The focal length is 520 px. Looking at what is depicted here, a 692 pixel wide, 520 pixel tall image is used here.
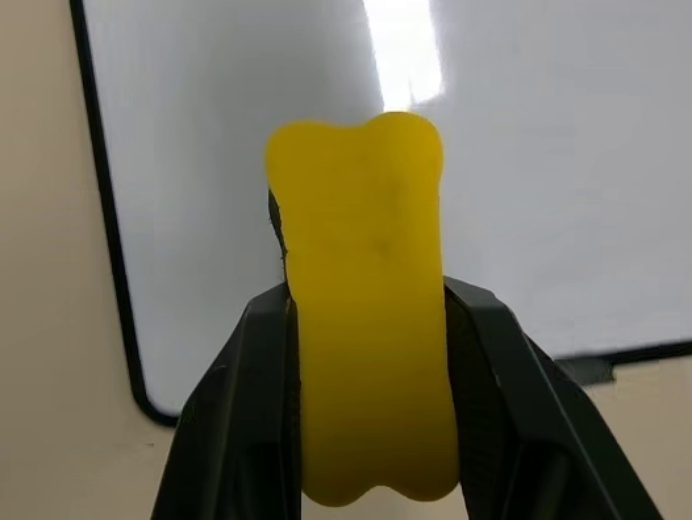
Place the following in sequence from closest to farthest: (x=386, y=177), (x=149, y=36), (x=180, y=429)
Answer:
(x=180, y=429) → (x=386, y=177) → (x=149, y=36)

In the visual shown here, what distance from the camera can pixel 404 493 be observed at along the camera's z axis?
77 mm

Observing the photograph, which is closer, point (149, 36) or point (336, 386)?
point (336, 386)

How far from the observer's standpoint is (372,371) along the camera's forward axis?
7.8cm

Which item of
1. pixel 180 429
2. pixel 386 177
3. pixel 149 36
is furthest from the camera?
pixel 149 36

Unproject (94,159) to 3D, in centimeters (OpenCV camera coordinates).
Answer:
(-8.3, -3.3, 16.5)

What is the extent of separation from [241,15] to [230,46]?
1.0 centimetres

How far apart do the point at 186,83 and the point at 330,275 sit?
0.112 m

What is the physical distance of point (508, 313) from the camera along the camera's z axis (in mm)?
76

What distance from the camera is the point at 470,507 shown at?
7.4 centimetres

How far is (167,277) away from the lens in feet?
0.548

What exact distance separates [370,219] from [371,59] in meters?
0.098

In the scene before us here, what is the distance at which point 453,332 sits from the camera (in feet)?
0.266

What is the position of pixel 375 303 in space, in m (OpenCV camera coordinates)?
(0.004, 0.007, 0.080)

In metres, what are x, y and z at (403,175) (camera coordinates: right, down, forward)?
(0.009, -0.014, 0.085)

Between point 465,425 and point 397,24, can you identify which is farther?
point 397,24

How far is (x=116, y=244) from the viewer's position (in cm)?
16.7

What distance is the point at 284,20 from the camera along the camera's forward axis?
162mm

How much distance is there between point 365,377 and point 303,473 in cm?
1.6

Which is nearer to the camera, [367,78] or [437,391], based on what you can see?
[437,391]

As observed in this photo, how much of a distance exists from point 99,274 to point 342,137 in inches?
4.65

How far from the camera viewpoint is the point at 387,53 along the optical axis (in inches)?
6.42

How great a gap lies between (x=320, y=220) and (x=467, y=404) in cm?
3.5
